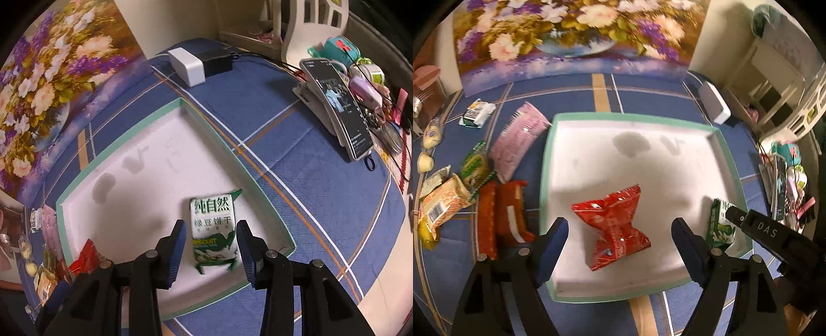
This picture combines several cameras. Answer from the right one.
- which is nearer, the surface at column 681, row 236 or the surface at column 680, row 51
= surface at column 681, row 236
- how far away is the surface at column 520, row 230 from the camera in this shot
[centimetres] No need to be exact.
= 14
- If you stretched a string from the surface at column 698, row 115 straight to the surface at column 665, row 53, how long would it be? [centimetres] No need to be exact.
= 17
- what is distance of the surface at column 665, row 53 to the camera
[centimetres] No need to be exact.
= 28
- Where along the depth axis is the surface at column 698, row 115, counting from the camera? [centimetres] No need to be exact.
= 31
